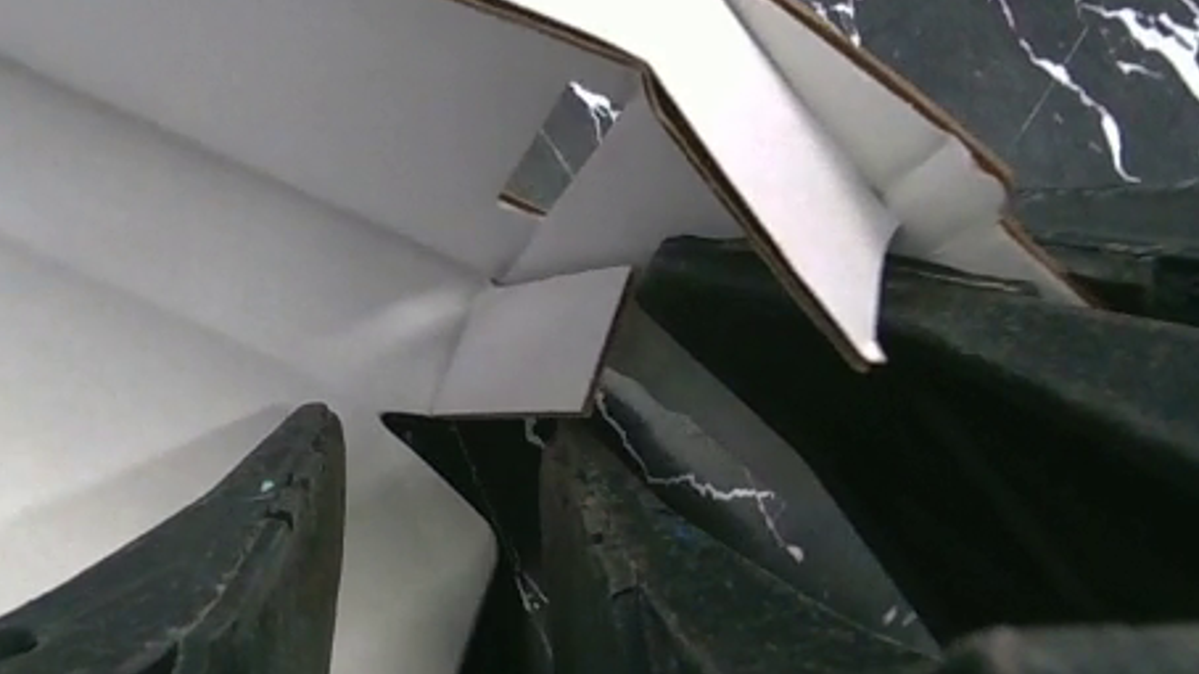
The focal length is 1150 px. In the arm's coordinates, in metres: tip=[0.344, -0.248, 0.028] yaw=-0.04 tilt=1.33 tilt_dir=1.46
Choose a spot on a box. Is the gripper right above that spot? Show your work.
Box: pixel (91, 35)
Spot straight below the gripper: (409, 468)
Gap right in the image ≈ -0.051 m
Gap up in the image ≈ 0.047 m
Image right, in the arm's axes = (cos(yaw), sin(yaw)) = (cos(-0.04), sin(-0.04)) = (0.999, -0.040)
Image up, in the arm's axes = (-sin(yaw), cos(yaw)) = (0.040, 0.999)
Move = gap right × image right + gap up × image up = -0.051 × (0.999, -0.040) + 0.047 × (0.040, 0.999) = (-0.049, 0.049) m
New position = tip + move = (0.344, -0.248) + (-0.049, 0.049) = (0.295, -0.199) m
Distance to move = √((-0.049)² + 0.049²) = 0.069 m
Lined up (within 0.02 m)? 0.069 ≥ 0.02, so no
